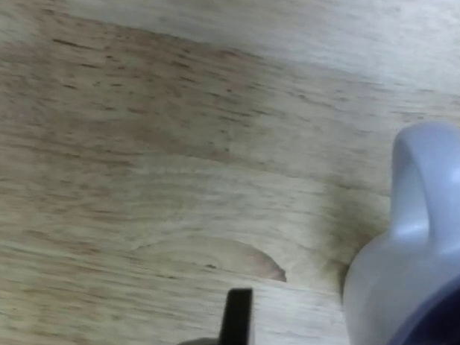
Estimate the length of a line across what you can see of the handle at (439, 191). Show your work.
Real span ~ 3.9 cm
Opposite edges: (439, 122), (439, 250)
Apparent span = 250 - 122 = 128 px
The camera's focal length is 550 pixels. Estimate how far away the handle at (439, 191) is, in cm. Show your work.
Distance from the camera = focal length * real span / apparent span = 550 * 3.9 / 128 = 16.8 cm
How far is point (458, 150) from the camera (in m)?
0.157
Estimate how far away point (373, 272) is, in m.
0.214
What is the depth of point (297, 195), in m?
0.262
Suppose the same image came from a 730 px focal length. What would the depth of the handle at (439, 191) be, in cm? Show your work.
Distance from the camera = focal length * real span / apparent span = 730 * 3.9 / 128 = 22.2 cm
